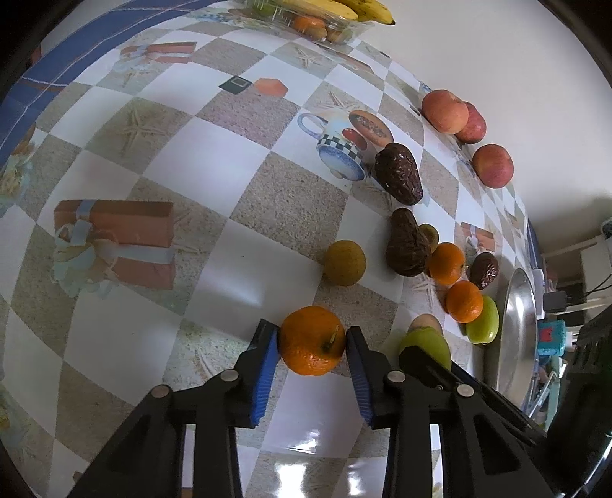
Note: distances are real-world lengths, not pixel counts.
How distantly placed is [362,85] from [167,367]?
32.2cm

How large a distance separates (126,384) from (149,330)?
3.7 cm

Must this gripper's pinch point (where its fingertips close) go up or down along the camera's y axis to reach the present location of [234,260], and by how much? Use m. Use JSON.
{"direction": "up", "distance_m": 0.040}

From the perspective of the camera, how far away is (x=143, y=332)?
9.8cm

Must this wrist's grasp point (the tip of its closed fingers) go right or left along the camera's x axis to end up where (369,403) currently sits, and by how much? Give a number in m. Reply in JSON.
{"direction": "right", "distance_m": 0.020}

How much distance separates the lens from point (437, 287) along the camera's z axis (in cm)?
19.4

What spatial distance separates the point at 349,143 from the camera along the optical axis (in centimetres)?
18.1

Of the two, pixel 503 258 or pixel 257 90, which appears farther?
pixel 503 258

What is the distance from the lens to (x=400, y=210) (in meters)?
0.170

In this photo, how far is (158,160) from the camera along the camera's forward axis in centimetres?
11.5

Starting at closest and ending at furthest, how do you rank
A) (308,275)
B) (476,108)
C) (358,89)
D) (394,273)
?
(308,275) → (394,273) → (358,89) → (476,108)

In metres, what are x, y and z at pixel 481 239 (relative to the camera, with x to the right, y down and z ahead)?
(0.224, -0.040, 0.246)

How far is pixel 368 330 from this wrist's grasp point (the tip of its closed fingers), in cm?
4.8

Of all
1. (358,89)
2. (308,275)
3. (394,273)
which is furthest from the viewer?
(358,89)

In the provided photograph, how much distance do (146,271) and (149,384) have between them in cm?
6.2

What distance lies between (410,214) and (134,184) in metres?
0.196

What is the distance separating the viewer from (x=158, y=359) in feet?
0.326

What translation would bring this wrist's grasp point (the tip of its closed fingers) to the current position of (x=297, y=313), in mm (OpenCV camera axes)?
(-6, -14, -19)

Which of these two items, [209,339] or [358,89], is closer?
[209,339]

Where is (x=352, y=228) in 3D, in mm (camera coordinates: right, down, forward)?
(30, -30, 164)

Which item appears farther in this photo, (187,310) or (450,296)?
(450,296)

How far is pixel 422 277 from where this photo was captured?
0.187 meters

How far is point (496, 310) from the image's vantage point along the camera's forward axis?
7.20 inches

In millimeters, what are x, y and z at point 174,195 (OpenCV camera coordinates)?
(-80, -44, 117)

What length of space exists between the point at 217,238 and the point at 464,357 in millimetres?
257

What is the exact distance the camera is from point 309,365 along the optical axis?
10.4 centimetres

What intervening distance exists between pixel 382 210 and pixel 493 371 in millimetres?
223
